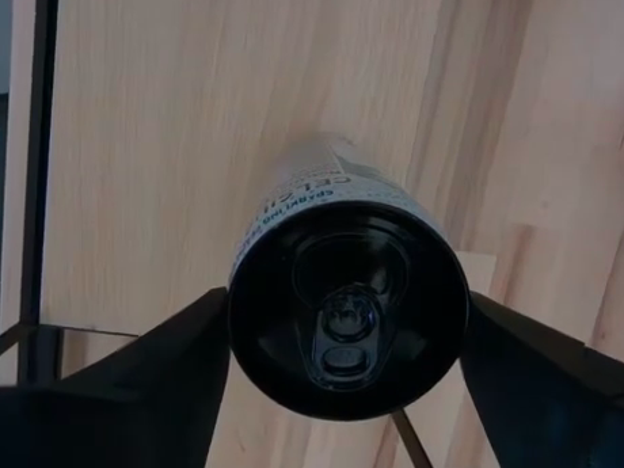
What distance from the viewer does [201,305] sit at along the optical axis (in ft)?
0.292

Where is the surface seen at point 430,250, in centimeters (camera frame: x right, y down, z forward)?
(2.6, 0.4, 9.4)

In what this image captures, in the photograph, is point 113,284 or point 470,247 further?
point 470,247

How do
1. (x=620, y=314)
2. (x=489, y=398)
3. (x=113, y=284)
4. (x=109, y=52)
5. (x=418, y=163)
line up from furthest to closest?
(x=620, y=314)
(x=418, y=163)
(x=113, y=284)
(x=109, y=52)
(x=489, y=398)

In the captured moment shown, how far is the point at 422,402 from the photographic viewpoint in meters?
0.332

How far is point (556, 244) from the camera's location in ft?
1.044

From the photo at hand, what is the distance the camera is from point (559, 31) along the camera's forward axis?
290 mm

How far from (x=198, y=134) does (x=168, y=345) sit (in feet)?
0.607

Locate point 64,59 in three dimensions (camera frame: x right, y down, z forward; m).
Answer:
(-0.126, -0.089, 0.224)

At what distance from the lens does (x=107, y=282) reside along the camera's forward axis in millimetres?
248

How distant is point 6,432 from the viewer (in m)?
0.034

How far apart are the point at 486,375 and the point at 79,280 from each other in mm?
228

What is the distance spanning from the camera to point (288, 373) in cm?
9.8

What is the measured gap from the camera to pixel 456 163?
30.0cm

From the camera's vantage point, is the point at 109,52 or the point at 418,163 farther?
the point at 418,163

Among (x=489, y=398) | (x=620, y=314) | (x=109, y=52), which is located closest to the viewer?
(x=489, y=398)

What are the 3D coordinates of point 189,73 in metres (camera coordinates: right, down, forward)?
(-0.064, -0.084, 0.231)

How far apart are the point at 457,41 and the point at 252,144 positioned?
155 mm

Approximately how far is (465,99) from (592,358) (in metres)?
0.253

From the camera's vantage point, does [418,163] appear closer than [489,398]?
No

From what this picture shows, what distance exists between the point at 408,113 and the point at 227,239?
4.90 inches

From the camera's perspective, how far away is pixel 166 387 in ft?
0.200
